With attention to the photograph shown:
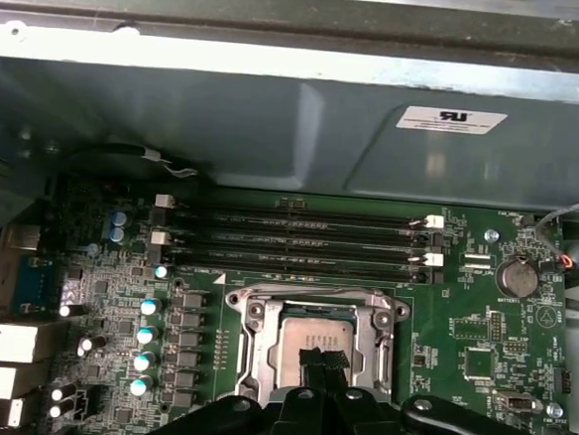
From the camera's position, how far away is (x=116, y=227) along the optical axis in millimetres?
217

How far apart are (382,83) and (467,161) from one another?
9.4 centimetres

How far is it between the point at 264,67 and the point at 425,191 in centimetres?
15.4

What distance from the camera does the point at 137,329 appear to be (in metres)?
0.22

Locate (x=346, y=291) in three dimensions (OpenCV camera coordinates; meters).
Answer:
(0.032, 0.041, 0.220)

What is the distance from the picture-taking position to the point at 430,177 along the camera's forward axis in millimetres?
186

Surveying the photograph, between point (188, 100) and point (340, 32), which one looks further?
point (188, 100)

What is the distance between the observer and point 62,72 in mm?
117

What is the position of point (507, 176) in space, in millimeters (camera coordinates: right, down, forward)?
(99, -19, 175)

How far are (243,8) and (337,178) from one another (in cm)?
12.3

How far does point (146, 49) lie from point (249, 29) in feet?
0.07

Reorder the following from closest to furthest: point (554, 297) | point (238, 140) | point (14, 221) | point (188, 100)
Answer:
1. point (188, 100)
2. point (238, 140)
3. point (14, 221)
4. point (554, 297)

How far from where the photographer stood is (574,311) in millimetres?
235

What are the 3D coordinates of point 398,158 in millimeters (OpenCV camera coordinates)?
(45, -25, 162)

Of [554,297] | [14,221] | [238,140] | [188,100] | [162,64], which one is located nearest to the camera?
[162,64]

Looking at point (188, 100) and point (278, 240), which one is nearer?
point (188, 100)

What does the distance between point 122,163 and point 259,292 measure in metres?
0.10

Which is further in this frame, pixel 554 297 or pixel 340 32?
pixel 554 297

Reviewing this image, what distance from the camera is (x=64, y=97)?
134 mm

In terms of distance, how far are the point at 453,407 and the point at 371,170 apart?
0.353ft

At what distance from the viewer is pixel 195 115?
14.4 centimetres

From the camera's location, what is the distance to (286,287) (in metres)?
0.22

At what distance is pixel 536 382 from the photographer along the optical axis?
0.21 meters
